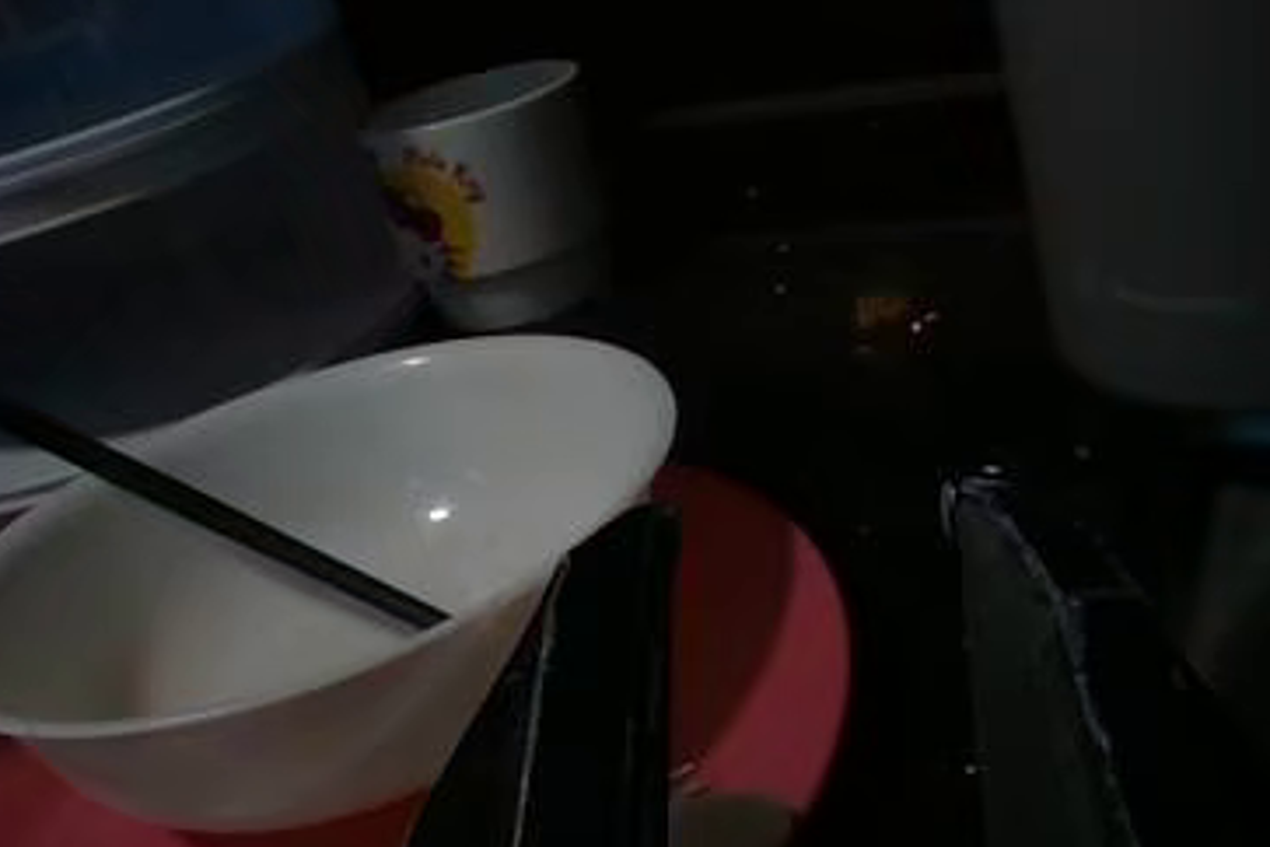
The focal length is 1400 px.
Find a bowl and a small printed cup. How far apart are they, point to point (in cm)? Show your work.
Bowl: at (456, 460), depth ≈ 34.6 cm
Small printed cup: at (481, 152), depth ≈ 48.4 cm
Difference in the image plane ≈ 9.4 cm
Depth difference = 48.4 − 34.6 = 13.8 cm
Distance = √(difference in the image plane² + depth difference²) = √(9.4² + 13.8²) = 16.7 cm
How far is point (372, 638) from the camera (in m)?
0.307
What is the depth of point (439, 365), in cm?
35.8
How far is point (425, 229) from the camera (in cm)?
50.1
